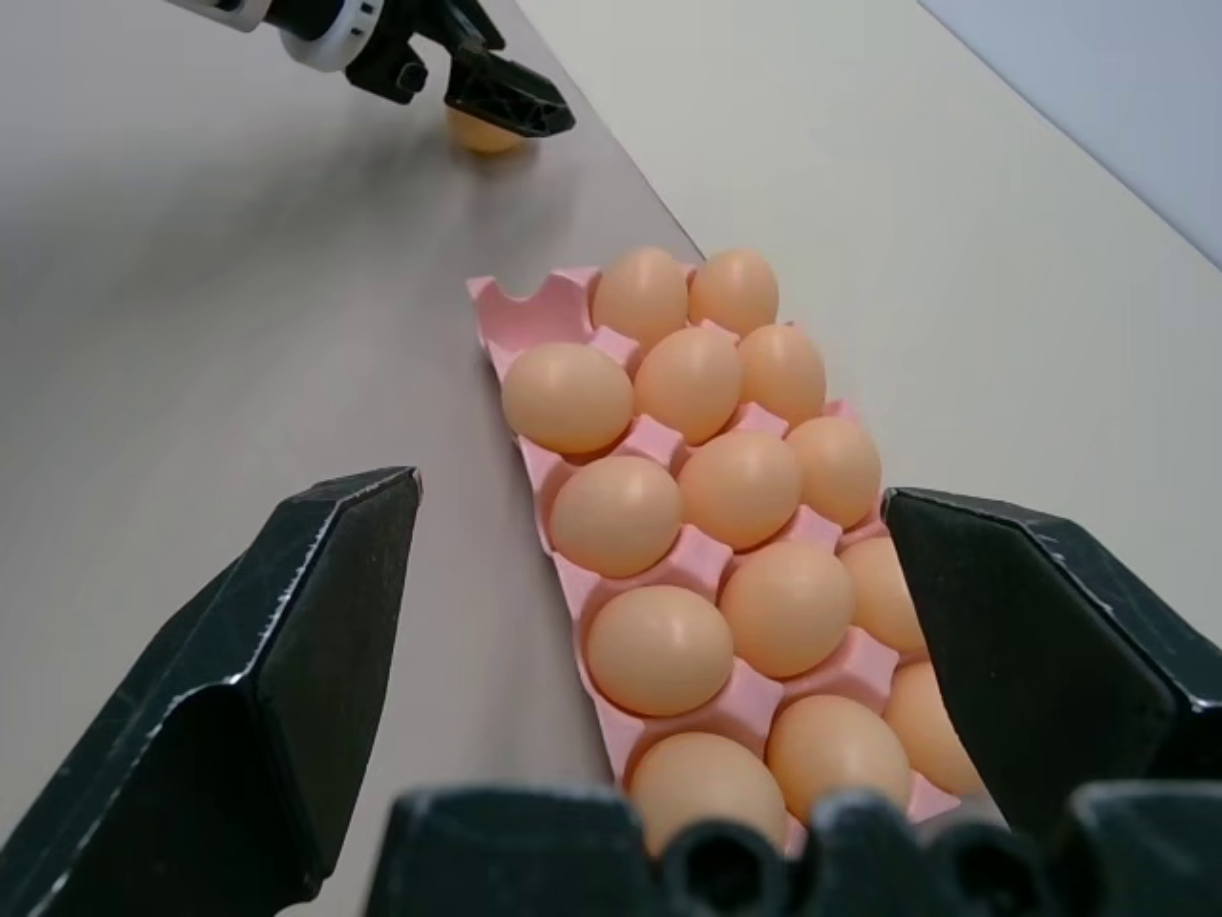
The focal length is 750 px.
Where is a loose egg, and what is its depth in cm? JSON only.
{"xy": [489, 132], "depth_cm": 36.4}
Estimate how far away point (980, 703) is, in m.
0.080
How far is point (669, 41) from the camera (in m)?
0.521
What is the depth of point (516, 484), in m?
0.290
